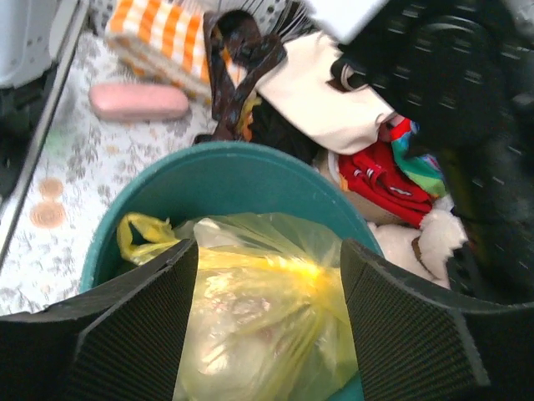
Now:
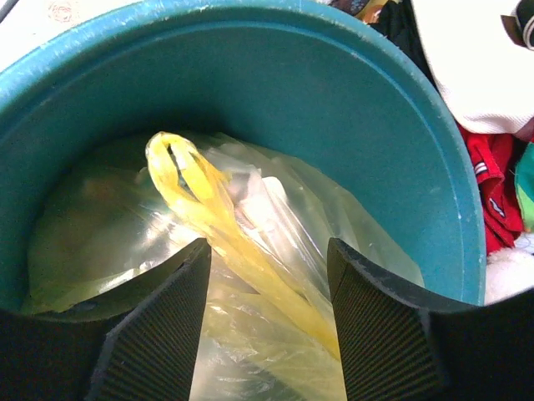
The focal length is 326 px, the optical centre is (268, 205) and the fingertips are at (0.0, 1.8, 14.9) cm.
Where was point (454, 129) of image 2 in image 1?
[301, 164]
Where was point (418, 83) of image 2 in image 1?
[266, 152]
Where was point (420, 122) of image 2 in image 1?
[282, 168]
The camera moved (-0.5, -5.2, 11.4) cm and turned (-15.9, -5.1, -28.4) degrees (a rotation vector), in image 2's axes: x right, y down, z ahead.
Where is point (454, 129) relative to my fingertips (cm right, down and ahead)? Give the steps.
Match in image 1: (301, 164)
Lens distortion: small
Corrected for the turn = (301, 164) rotated by (15.9, 5.1, 28.4) degrees = (373, 99)
Parallax in x = 373 − 454 = -81 px
Pixels from centre = 373 − 268 = 105 px
Depth = (focal length × move right − pixels from centre × move ahead) ÷ parallax = (326 × (-0.5) − 105 × 11.4) ÷ (-81) = (-163 − 1197) ÷ (-81) = -1360 ÷ (-81) = 16.8 cm
Right of the camera = (x − centre x) × depth ÷ focal length = (454 − 268) × 16.8 ÷ 326 = 9.6 cm
Down from the camera = (y − centre y) × depth ÷ focal length = (129 − 205) × 16.8 ÷ 326 = -3.9 cm
Offset = (right, down, depth) − fingertips = (9.6, -3.9, 16.8) − (0.0, 1.8, 14.9) = (9.6, -5.7, 1.9) cm
Between the fingers? no
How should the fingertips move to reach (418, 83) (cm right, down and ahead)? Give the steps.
Match in image 1: (266, 152)
Lens distortion: small
Corrected for the turn = (266, 152) rotated by (15.9, 5.1, 28.4) degrees = (347, 69)
Parallax in x = 347 − 418 = -71 px
Pixels from centre = 347 − 268 = 79 px
Depth = (focal length × move right − pixels from centre × move ahead) ÷ parallax = (326 × (-0.5) − 79 × 11.4) ÷ (-71) = (-163 − 900.6) ÷ (-71) = -1063.6 ÷ (-71) = 15.0 cm
Right of the camera = (x − centre x) × depth ÷ focal length = (418 − 268) × 15.0 ÷ 326 = 6.9 cm
Down from the camera = (y − centre y) × depth ÷ focal length = (83 − 205) × 15.0 ÷ 326 = -5.6 cm
Offset = (right, down, depth) − fingertips = (6.9, -5.6, 15.0) − (0.0, 1.8, 14.9) = (6.9, -7.4, 0.1) cm
Between the fingers? no
